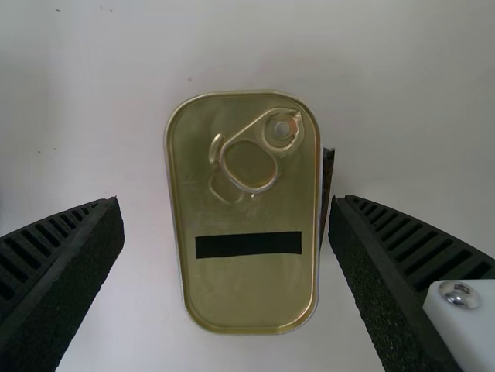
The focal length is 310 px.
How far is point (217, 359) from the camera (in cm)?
19.9
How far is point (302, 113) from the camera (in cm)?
10.4
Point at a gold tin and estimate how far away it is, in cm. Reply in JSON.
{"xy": [243, 150], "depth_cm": 10.9}
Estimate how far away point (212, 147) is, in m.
0.108
